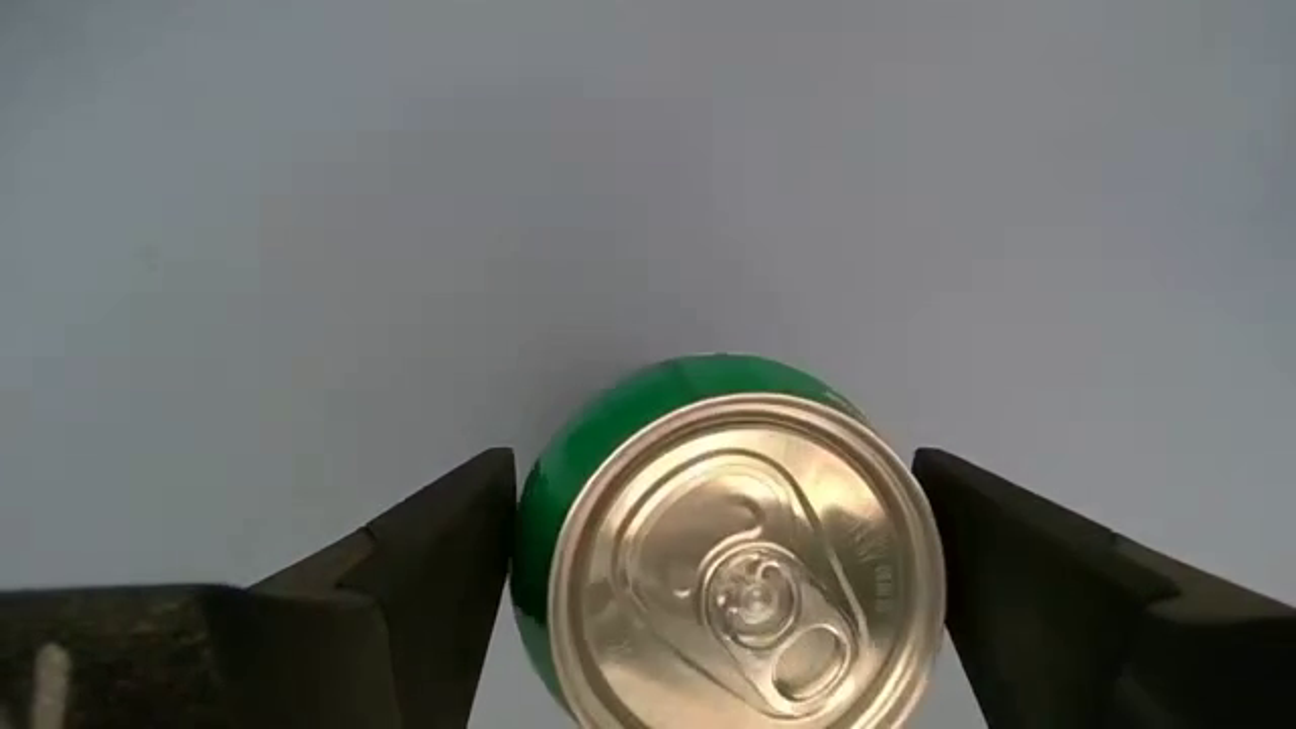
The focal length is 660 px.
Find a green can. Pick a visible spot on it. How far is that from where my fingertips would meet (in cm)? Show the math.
Where the fingertips would meet: pixel (716, 480), depth ≈ 10.9 cm
Green can: pixel (723, 545), depth ≈ 8.3 cm
Forward = object depth - fingertip depth = 8.3 - 10.9 = -2.6 cm
Right of the fingertips ≈ -0.2 cm
Down from the fingertips ≈ 0.4 cm
Distance = √(forward² + right² + down²) = √((-2.6)² + (-0.2)² + 0.4²) = 2.6 cm
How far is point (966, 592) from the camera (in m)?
0.09
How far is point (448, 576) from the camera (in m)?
0.08
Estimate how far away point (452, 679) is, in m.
0.08
